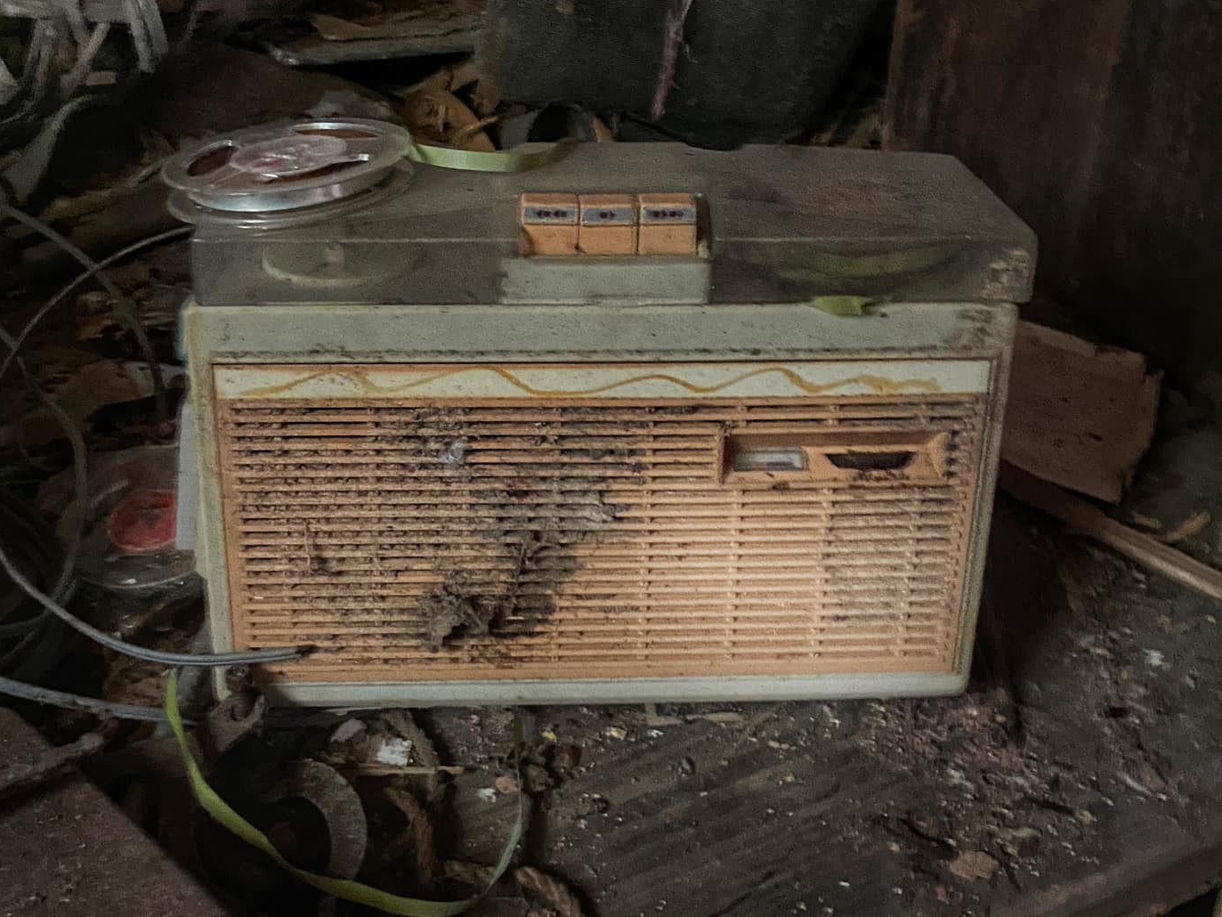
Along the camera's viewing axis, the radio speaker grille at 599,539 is 23.5 in out.
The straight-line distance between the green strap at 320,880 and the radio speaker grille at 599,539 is 5.6 in.
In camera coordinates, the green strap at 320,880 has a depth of 22.2 in.
